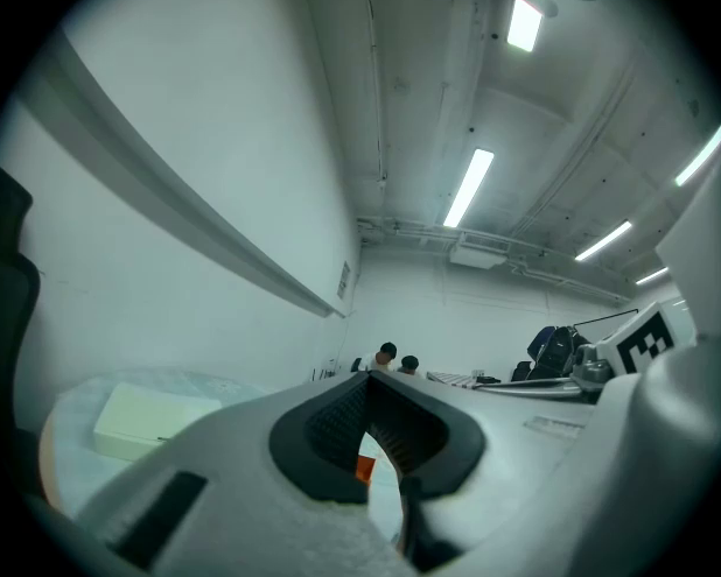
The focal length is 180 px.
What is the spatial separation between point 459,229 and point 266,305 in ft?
8.931

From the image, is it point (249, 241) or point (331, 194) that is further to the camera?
point (331, 194)

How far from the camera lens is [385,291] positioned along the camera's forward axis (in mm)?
3354

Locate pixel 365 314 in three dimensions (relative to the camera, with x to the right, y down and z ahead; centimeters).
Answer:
(9.8, 48.0, 324.9)

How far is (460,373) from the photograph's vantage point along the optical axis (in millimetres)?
2802

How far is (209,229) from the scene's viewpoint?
707 millimetres

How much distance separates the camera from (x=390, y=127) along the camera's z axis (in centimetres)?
153.6

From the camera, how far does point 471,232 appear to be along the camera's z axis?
241.6cm

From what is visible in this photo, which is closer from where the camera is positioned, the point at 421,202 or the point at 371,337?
the point at 421,202

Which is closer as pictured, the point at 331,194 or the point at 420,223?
the point at 331,194

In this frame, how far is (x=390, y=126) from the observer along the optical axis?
4.997ft

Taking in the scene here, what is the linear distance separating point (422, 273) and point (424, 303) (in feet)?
2.030

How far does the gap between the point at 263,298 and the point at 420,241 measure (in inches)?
120.13

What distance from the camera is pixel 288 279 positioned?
1.438 meters

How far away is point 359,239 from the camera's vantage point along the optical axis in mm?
3362

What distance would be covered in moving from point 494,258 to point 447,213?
4.680 feet

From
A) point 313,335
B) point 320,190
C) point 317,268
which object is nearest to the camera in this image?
point 320,190

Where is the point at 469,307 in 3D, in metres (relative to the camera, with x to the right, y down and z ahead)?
(2.131, 0.366, 3.111)

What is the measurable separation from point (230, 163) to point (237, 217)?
0.835 feet

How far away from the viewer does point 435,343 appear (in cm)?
298.9

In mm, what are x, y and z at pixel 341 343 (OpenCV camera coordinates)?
(-345, 985, 3063)

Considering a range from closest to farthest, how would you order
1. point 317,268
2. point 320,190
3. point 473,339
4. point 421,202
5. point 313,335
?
point 320,190, point 317,268, point 313,335, point 421,202, point 473,339

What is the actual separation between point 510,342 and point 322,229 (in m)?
3.992
